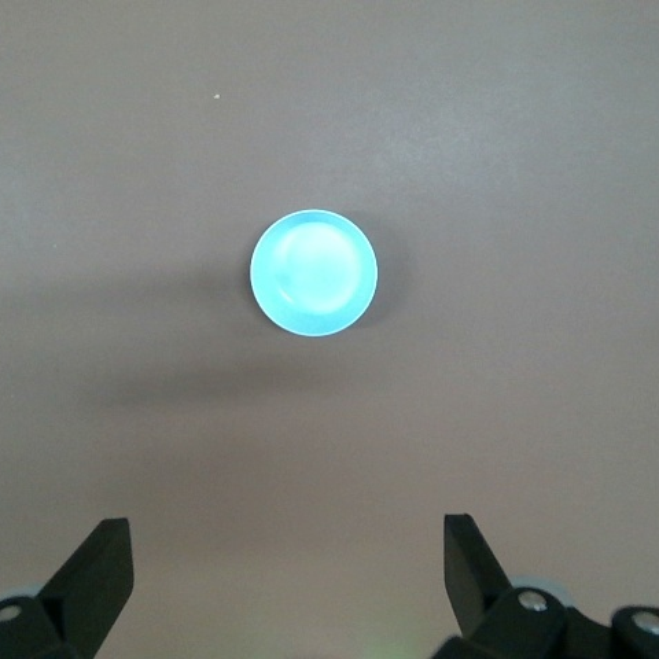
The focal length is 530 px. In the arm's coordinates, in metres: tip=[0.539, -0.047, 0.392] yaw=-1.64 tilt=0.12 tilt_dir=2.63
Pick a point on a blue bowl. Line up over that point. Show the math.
Blue bowl: at (316, 272)
Spot straight below the gripper: (328, 304)
Offset right in the picture ≈ -0.012 m
Offset up in the picture ≈ 0.033 m
Picture right, in the arm's axes = (cos(yaw), sin(yaw)) = (cos(-1.64), sin(-1.64)) = (-0.069, -0.998)
Picture up, in the arm's axes = (-sin(yaw), cos(yaw)) = (0.998, -0.069)
Move = offset right × picture right + offset up × picture up = -0.012 × (-0.069, -0.998) + 0.033 × (0.998, -0.069) = (0.034, 0.010) m
New position = tip + move = (0.539, -0.047) + (0.034, 0.010) = (0.573, -0.037) m
Distance to move = √(0.034² + 0.010²) = 0.035 m
Lined up before the move (within 0.02 m)? 0.035 ≥ 0.02, so no
